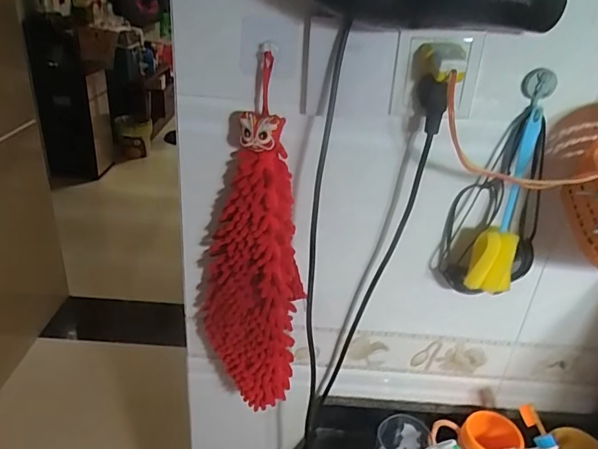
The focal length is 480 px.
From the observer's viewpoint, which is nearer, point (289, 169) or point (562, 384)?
point (289, 169)

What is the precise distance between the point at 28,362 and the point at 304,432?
1.550m

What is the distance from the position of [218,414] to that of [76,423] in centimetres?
126.5

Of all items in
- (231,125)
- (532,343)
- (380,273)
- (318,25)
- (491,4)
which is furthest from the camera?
(532,343)

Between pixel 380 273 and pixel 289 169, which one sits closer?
pixel 289 169

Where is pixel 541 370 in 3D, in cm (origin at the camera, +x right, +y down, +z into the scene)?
(34.4, 20.6, 68.3)

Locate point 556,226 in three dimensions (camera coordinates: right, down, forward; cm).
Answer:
(30.5, 0.2, 57.1)

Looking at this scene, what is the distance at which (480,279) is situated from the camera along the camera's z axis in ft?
1.774

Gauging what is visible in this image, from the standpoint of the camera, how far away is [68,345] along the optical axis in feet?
6.252

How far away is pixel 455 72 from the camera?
439 mm

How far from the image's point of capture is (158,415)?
1723 mm

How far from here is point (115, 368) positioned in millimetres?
1874

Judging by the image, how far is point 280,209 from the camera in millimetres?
517

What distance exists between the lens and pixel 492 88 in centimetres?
50.0

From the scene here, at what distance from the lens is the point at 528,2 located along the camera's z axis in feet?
1.356

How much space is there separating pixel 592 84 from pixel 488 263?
0.211 m

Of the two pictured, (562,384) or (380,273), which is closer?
(380,273)

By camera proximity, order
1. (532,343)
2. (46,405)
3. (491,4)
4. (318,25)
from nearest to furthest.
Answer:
(491,4)
(318,25)
(532,343)
(46,405)

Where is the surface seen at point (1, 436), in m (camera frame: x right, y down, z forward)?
(-1.029, 0.734, 1.669)

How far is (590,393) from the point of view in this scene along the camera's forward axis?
695mm

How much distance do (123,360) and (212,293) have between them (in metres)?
1.483

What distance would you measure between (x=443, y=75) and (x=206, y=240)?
328mm

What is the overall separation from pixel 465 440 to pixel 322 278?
0.300 metres
